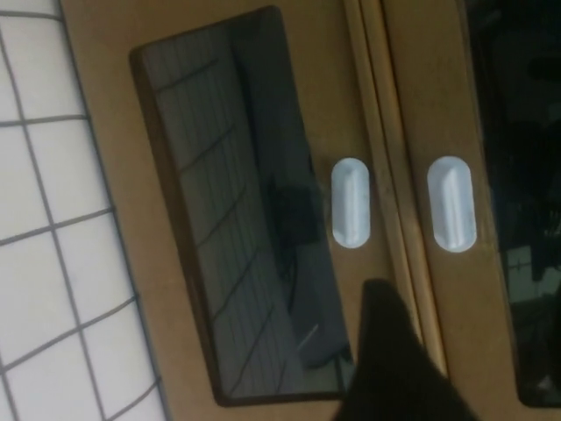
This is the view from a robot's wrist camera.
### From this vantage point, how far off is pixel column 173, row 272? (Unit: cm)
26.5 cm

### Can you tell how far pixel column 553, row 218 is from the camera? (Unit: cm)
21.1 cm

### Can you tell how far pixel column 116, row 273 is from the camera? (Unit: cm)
27.4 cm

